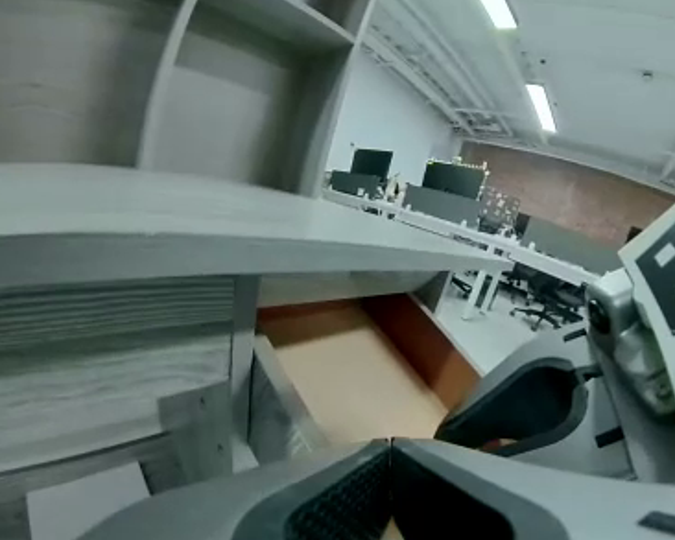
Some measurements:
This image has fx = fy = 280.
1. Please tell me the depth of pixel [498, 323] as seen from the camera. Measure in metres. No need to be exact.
Maybe 2.37 metres.
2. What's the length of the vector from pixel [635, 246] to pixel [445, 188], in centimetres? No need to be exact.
About 261 centimetres apart.
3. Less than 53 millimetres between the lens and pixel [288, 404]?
No
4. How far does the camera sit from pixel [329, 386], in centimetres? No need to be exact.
Pixel [329, 386] sits about 22 centimetres away.
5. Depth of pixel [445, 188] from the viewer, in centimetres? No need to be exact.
About 244 centimetres.
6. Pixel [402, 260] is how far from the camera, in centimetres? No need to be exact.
Around 13 centimetres.
